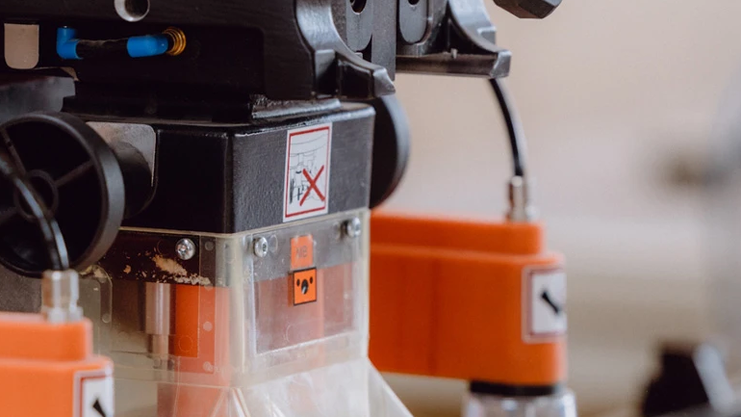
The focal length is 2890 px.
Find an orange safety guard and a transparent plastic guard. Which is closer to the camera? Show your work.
Orange safety guard: pixel (459, 299), depth ≈ 150.9 cm
Transparent plastic guard: pixel (244, 354), depth ≈ 129.6 cm
Compare the depths: 129.6 < 150.9
Closer: transparent plastic guard
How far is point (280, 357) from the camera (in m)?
1.322
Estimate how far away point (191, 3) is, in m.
1.255
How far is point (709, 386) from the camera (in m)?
2.021
